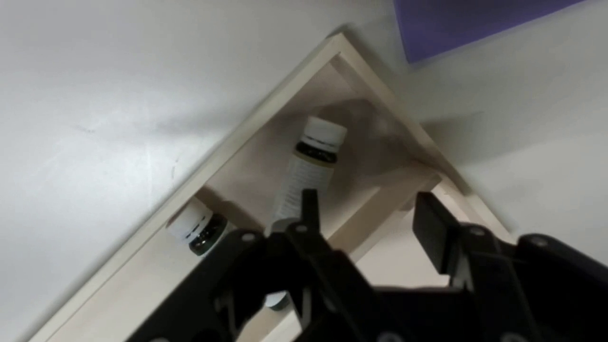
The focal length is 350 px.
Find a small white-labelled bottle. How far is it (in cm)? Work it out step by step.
Pixel: (313, 160)
Edges: (286, 174), (326, 189)
Apparent size = √((326 - 286)² + (189 - 174)²) = 43 px
True size ≈ 2.2 cm
Depth = focal length × true size / apparent size = 350 × 2.2 / 43 = 17.9 cm
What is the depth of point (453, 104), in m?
0.206
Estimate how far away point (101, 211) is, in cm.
18.4
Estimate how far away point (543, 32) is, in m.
0.205
